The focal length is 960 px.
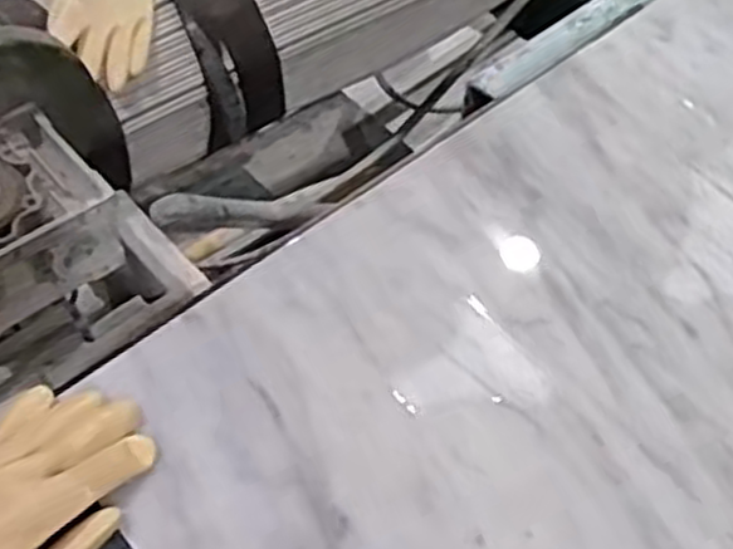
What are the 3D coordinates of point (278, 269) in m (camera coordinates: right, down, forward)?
(-0.067, -0.004, 0.719)

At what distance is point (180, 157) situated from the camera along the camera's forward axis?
1.002 m

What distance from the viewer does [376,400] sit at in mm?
670

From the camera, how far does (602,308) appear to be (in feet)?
2.411

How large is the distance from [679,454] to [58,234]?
455mm

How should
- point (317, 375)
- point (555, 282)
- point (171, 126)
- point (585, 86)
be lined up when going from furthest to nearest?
point (171, 126)
point (585, 86)
point (555, 282)
point (317, 375)

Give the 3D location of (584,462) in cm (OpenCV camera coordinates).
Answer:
(14.7, 12.8, 66.3)

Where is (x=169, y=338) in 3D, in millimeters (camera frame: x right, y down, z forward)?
(-142, 46, 679)

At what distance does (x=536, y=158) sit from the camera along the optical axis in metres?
0.814

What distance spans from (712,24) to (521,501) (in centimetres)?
53.6

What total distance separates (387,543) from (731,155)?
46.5 cm

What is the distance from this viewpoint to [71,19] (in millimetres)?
925

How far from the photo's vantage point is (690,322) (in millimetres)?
736

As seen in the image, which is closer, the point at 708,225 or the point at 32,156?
the point at 32,156

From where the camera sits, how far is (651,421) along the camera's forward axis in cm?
68.2

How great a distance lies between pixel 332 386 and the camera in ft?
2.192

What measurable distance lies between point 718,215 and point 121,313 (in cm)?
48.9

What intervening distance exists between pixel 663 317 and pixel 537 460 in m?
0.160

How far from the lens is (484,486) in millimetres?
646

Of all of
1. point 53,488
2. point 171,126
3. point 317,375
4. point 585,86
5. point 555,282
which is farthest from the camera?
point 171,126

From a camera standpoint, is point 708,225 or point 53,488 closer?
point 53,488

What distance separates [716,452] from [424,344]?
20.9 cm
